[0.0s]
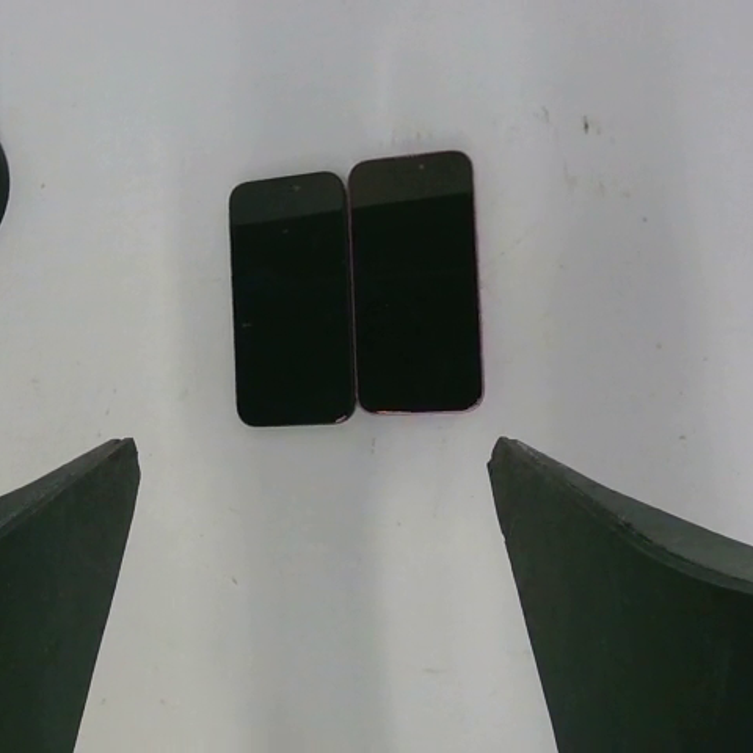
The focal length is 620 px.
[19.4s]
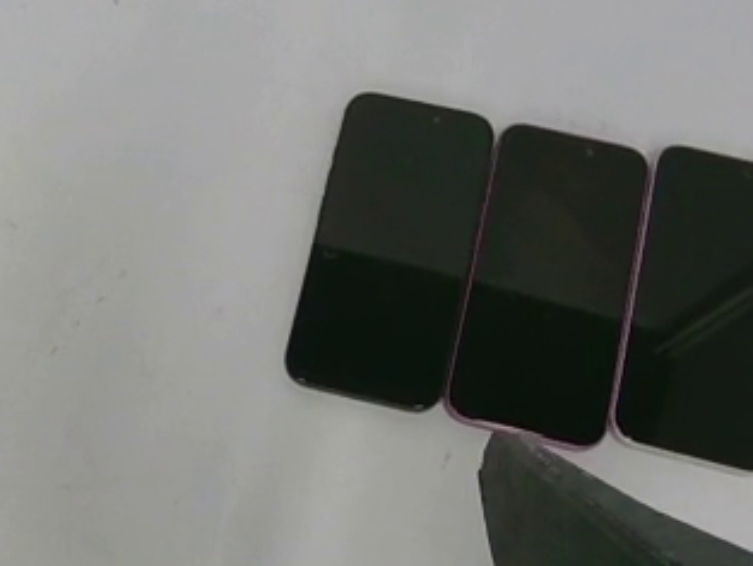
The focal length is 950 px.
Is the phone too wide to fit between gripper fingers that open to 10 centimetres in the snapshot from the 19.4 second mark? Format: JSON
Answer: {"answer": false}
